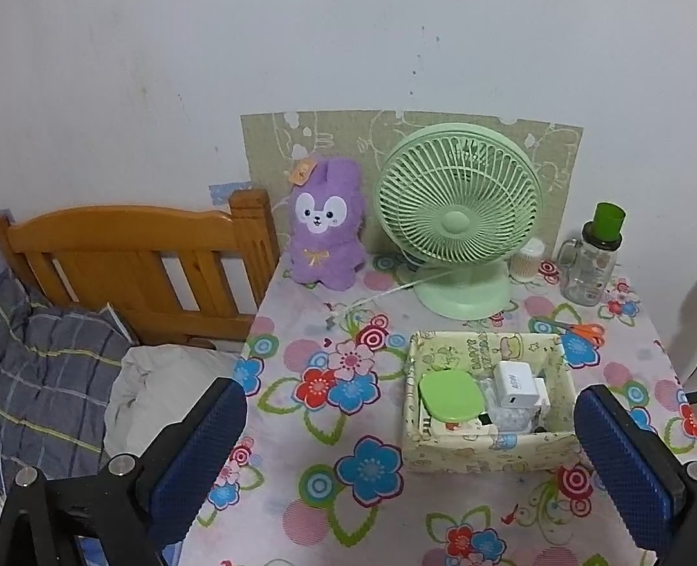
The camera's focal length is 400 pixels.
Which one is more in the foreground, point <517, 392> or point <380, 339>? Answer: point <517, 392>
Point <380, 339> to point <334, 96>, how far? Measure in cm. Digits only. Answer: 40.1
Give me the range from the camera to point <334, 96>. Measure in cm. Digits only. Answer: 59.7
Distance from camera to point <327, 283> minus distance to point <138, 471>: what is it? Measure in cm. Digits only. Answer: 63.4
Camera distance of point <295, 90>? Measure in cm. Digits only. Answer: 59.8
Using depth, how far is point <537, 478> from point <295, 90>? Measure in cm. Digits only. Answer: 67.6
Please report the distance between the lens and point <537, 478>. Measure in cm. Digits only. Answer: 40.8
